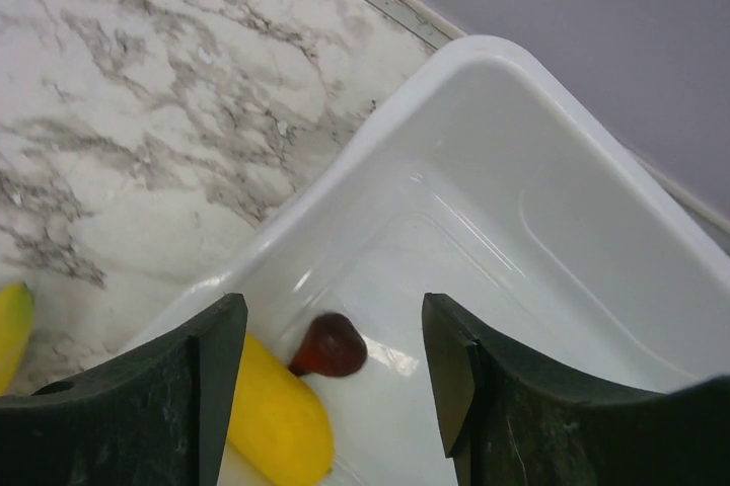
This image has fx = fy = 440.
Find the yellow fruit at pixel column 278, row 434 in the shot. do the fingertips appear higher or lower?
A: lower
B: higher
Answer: B
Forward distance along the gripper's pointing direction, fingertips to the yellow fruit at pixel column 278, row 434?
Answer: 5mm.
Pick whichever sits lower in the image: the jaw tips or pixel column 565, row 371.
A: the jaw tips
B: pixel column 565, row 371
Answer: B
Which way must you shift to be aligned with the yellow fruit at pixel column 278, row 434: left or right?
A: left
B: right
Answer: A
